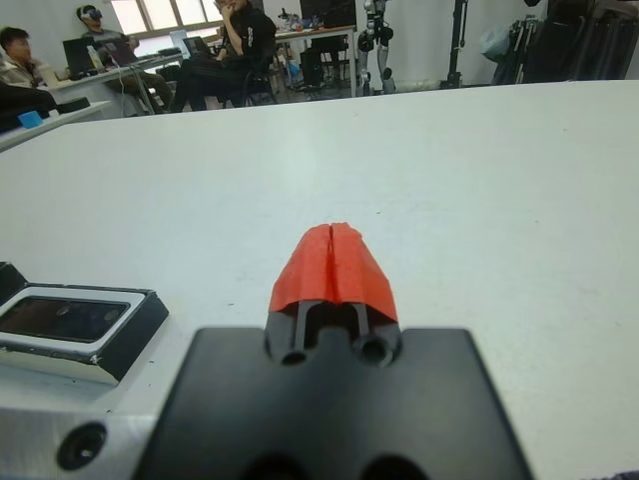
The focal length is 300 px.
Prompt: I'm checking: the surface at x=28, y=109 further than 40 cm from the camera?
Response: yes

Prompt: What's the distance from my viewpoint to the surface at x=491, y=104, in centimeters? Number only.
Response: 44.8

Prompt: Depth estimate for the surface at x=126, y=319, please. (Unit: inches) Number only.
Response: 6.2

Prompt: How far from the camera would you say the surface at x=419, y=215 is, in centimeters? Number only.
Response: 23.5

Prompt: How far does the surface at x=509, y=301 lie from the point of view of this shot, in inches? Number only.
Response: 6.2

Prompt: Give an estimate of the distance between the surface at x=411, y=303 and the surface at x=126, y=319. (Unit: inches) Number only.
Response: 6.0

